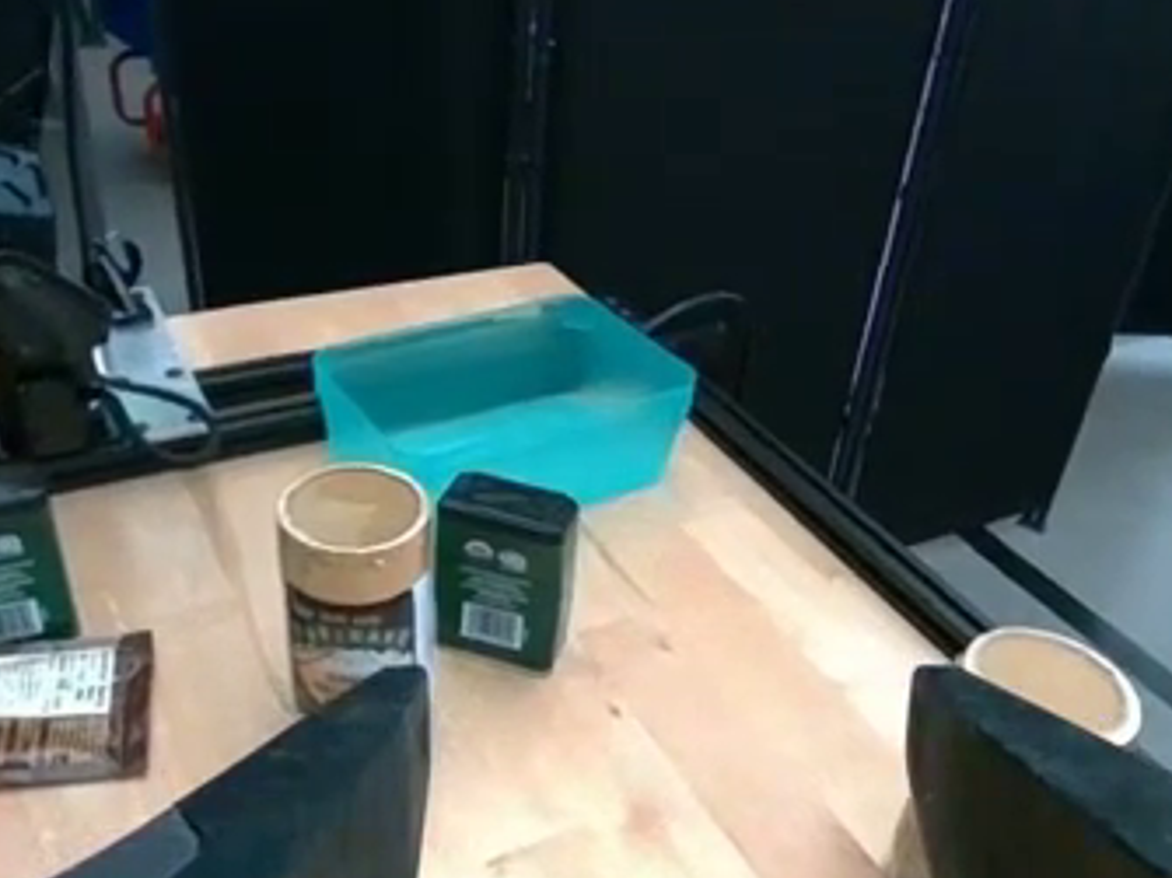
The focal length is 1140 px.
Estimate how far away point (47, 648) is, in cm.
49.6
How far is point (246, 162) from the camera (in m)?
1.423
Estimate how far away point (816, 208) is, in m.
1.489
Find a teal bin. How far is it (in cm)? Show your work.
Pixel: (456, 400)
Opposite edges: (320, 400), (690, 400)
Size in the image = 690 - 320 = 370 px
Physical size: about 19.9 cm
Distance from the camera = focal length * physical size / size in the image = 1140 * 19.9 / 370 = 61.3 cm
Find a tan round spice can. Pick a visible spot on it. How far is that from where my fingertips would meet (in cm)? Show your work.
Where the fingertips would meet: at (670, 700), depth: about 10.9 cm
Tan round spice can: at (355, 505), depth: about 44.1 cm
Forward = object depth - fingertip depth = 44.1 - 10.9 = 33.2 cm
Right of the fingertips: about -9.1 cm
Down from the fingertips: about -1.9 cm
Straight-line distance = sqrt(forward^2 + right^2 + down^2) = sqrt(33.2^2 + (-9.1)^2 + (-1.9)^2) = 34.5 cm
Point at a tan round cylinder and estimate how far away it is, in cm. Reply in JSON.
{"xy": [1047, 666], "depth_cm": 38.5}
